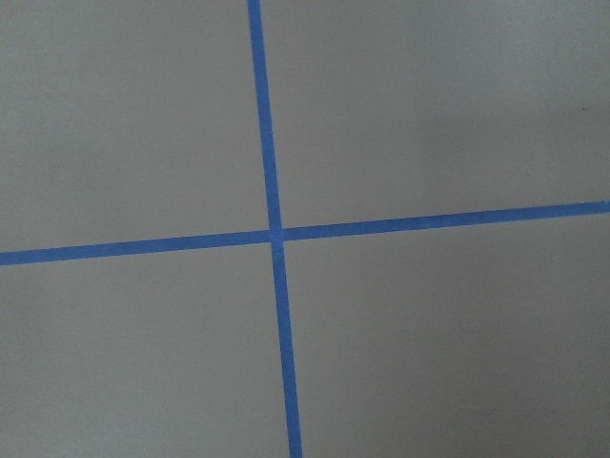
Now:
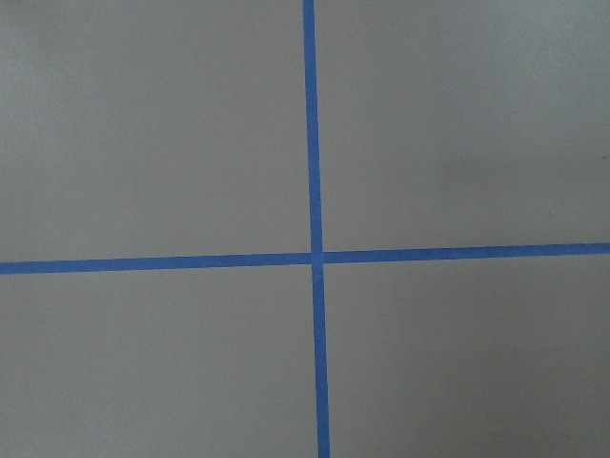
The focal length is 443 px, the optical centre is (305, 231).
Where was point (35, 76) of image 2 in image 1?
out of view
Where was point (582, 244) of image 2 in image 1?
[563, 206]
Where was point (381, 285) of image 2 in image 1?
[347, 261]
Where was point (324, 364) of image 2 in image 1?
[289, 349]
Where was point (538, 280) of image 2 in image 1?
[516, 246]
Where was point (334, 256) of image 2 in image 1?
[294, 232]
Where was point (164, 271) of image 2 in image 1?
[111, 258]
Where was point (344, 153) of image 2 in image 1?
[300, 119]
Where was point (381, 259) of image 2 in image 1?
[346, 232]
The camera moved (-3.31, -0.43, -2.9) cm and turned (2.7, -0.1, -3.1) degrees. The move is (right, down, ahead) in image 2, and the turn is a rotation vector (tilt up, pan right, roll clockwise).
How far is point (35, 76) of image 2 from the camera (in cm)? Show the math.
Match in image 1: out of view, so can't triangulate
Estimated depth: about 38.9 cm
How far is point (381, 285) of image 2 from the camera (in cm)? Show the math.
Match in image 1: (347, 261)
Lens distortion: small
Without the rotation = (347, 261) rotated by (-2.7, 0.1, 3.1) degrees = (346, 284)
Shift in x = 346 - 381 = -35 px
Pixels from centre = 346 - 305 = 41 px
Depth = (focal length * move right - pixels from centre * move ahead) / shift = (443 * (-3.31) - 41 * (-2.9)) / (-35) = (-1466.33 - (-118.9)) / (-35) = -1347.43 / (-35) = 38.5 cm
